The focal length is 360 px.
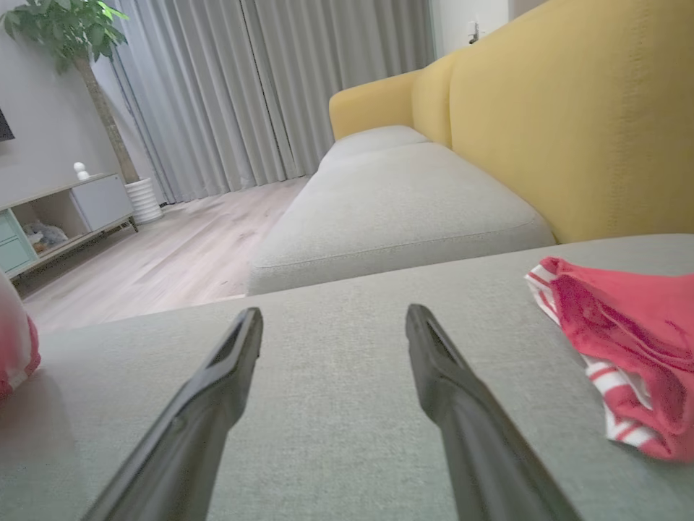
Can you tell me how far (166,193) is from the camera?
12.482 ft

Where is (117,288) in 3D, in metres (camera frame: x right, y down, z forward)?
(-1.143, 0.137, 1.706)

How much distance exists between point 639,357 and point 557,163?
1.688 feet

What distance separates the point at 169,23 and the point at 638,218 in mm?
3972

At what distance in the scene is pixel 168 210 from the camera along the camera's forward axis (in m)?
3.543

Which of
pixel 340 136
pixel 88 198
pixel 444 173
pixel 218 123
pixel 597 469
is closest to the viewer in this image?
pixel 597 469

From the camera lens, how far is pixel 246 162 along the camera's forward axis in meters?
3.671

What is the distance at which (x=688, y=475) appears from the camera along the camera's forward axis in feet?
0.523

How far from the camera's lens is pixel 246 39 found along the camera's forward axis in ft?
10.735

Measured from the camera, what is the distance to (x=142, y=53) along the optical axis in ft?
10.941

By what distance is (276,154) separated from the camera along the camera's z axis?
3.629 m

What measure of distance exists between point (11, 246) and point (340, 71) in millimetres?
2843

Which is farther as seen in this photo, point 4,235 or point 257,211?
point 257,211

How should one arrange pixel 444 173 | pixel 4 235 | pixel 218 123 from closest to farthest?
pixel 444 173 < pixel 4 235 < pixel 218 123

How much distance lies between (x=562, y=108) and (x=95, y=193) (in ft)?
9.388

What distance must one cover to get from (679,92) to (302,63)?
11.109ft

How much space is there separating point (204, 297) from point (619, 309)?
1406mm

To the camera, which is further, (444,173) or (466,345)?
(444,173)

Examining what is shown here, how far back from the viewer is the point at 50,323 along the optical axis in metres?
1.476

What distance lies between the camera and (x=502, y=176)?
0.897m

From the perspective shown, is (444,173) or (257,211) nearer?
(444,173)

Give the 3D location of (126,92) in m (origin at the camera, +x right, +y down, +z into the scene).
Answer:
(-2.146, -1.634, 3.459)

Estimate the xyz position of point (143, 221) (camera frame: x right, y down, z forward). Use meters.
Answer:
(-1.801, -0.350, 3.094)
